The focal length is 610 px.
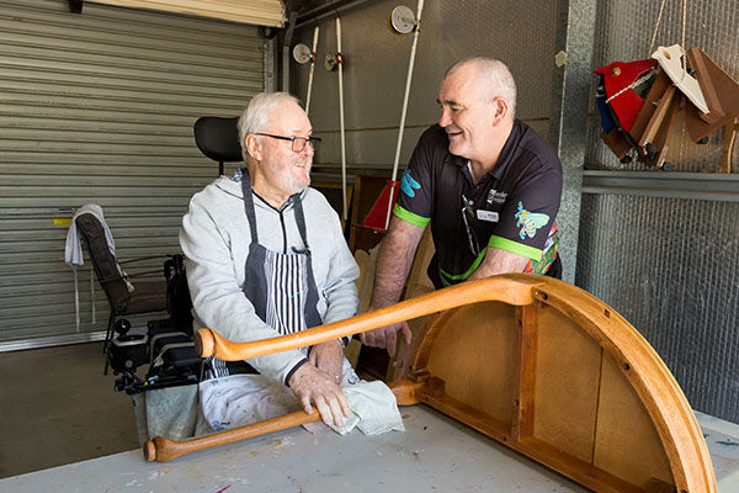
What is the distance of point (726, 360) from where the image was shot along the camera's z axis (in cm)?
238

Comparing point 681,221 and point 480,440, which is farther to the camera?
point 681,221

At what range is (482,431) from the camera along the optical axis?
134 cm

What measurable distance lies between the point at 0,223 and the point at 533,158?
15.3 feet

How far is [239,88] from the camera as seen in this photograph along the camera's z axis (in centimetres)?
582

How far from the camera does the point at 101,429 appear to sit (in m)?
3.63

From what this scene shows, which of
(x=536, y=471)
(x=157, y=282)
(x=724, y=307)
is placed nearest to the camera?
(x=536, y=471)

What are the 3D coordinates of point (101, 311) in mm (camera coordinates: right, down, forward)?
(-2412, 582, 5461)

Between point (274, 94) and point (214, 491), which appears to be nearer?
point (214, 491)

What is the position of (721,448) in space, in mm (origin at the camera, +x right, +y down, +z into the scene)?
(785, 450, 1354)

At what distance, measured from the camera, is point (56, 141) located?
16.8ft

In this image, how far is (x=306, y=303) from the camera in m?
1.98

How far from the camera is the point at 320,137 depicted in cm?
549

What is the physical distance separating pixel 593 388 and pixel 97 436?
323 cm

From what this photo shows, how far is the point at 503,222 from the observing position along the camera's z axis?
75.0 inches

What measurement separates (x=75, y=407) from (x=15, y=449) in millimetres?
618

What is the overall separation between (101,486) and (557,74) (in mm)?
2423

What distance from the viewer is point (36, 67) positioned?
4.97 metres

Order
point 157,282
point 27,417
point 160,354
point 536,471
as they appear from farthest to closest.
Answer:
point 157,282, point 27,417, point 160,354, point 536,471

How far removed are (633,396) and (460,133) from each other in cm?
119

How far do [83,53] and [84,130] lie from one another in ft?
2.09

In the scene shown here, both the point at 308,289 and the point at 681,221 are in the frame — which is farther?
the point at 681,221

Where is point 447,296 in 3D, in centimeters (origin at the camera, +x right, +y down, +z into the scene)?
(15, 10, 117)
